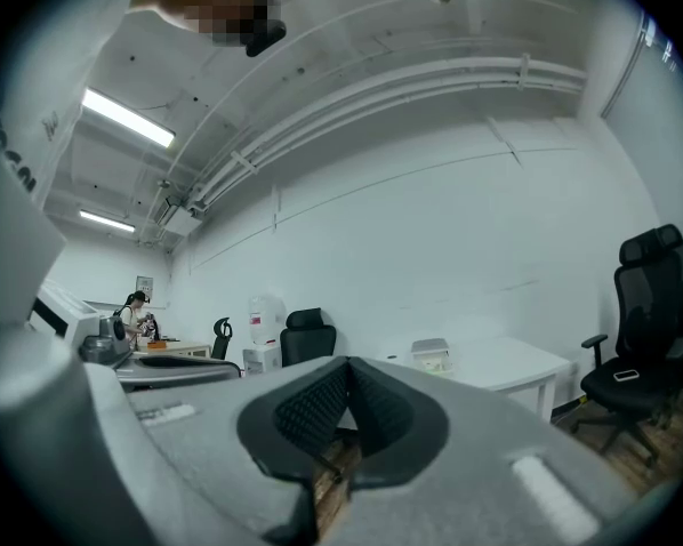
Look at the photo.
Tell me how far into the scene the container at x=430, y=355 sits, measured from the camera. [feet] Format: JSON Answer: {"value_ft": 2.5}
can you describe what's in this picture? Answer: a wide, fisheye view past a gray gripper with black jaws shows a white-walled room with black office chairs, a white table, a water dispenser and a person standing in the background.
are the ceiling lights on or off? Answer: they're on
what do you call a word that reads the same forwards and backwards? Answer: a palindrome
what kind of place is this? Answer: it looks like an office or workroom with white walls and exposed pipes along the ceiling.
